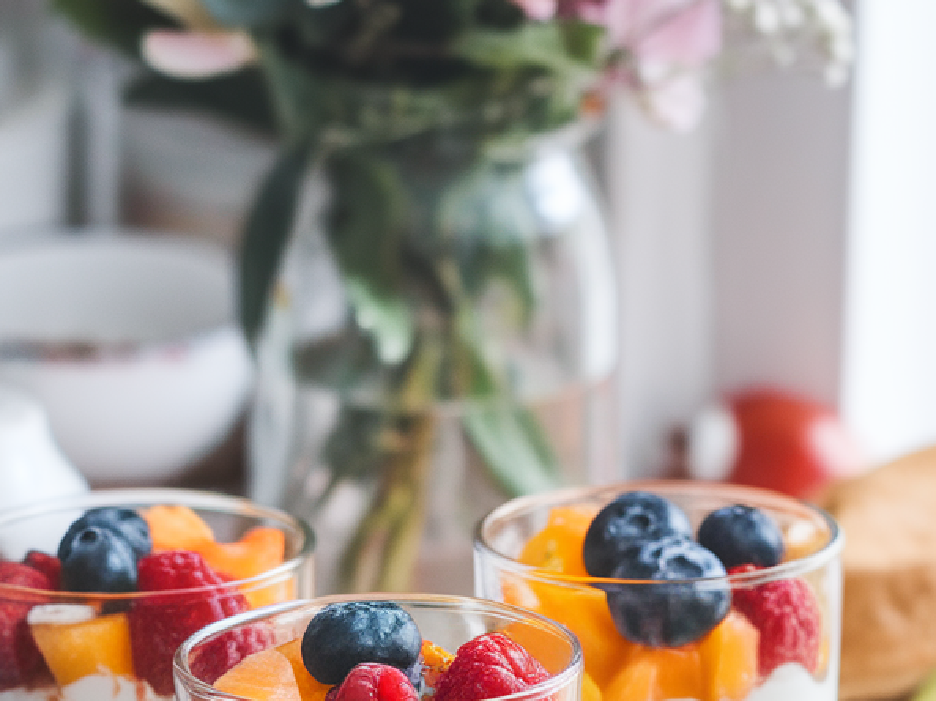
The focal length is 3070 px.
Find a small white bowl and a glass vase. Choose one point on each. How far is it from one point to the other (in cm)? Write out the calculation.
Small white bowl: pixel (101, 341), depth ~ 115.0 cm
Glass vase: pixel (430, 330), depth ~ 85.7 cm
Gap in the image plane ~ 11.7 cm
Depth gap = 115.0 - 85.7 = 29.3 cm
Straight-line distance = sqrt(gap in the image plane**2 + depth gap**2) = sqrt(11.7**2 + 29.3**2) = 31.5 cm
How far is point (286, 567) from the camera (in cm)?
64.8
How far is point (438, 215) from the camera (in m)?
0.847
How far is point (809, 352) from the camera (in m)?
1.201
